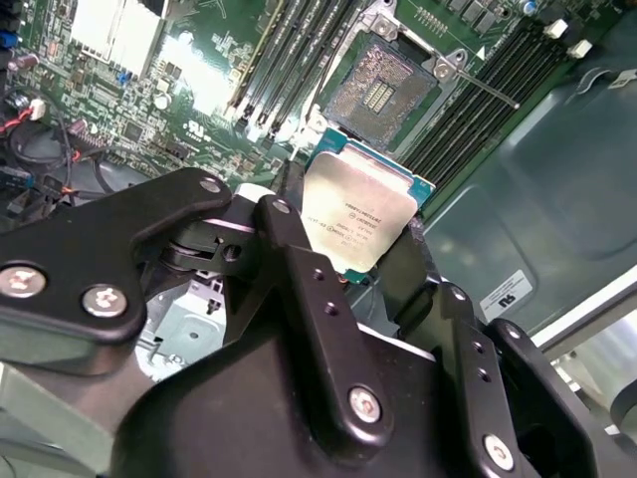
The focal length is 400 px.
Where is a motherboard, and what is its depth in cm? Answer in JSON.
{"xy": [224, 87], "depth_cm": 25.9}
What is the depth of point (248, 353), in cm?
6.8
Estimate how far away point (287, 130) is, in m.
0.27
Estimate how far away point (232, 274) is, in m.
0.11
